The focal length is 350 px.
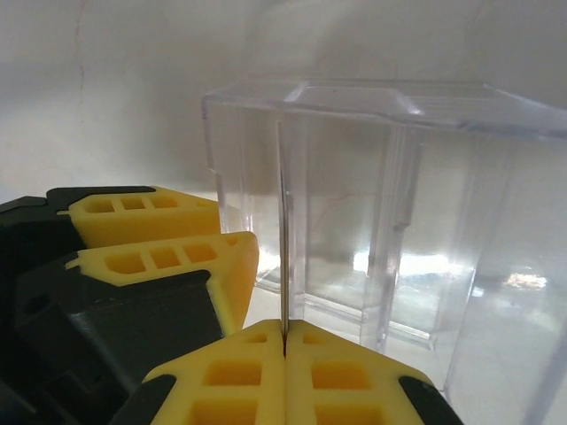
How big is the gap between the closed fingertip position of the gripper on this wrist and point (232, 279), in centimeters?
3.0

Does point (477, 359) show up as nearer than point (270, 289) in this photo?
Yes

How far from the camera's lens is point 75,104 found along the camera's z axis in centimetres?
21.3

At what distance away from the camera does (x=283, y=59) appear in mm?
136

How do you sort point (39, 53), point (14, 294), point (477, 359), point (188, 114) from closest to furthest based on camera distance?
point (14, 294) < point (477, 359) < point (188, 114) < point (39, 53)

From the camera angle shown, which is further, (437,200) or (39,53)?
(39,53)

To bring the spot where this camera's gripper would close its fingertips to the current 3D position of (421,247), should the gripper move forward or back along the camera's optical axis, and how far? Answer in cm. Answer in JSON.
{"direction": "forward", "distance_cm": 4.2}

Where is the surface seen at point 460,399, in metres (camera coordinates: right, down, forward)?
(0.080, 0.084, 0.154)

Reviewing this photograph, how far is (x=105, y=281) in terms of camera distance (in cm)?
9.3

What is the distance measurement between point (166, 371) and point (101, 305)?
3.2cm

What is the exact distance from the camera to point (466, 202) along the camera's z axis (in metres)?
0.122

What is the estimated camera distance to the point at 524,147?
10.7 centimetres

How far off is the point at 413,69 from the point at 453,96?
16 mm

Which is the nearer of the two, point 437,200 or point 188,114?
point 437,200

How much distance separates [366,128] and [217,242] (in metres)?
0.068

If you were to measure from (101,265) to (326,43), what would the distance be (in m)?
0.105

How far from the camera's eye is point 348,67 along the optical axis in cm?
12.5

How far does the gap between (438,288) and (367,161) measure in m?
0.059

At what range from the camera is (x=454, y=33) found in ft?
0.347

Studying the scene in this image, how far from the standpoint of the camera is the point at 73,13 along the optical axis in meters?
0.185

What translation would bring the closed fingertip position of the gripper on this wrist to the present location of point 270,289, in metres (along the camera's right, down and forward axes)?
(-0.007, 0.007, 0.093)

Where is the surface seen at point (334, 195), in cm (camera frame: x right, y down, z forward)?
(2.2, -0.7, 14.6)

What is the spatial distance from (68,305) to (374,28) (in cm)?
12.3

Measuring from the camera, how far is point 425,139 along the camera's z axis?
0.121 meters

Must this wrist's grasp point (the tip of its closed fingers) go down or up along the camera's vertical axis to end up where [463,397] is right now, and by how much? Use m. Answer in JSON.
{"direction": "down", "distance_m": 0.048}

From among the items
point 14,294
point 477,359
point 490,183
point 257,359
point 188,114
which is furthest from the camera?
point 188,114

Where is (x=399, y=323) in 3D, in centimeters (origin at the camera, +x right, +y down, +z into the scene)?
(5.2, 5.0, 15.5)
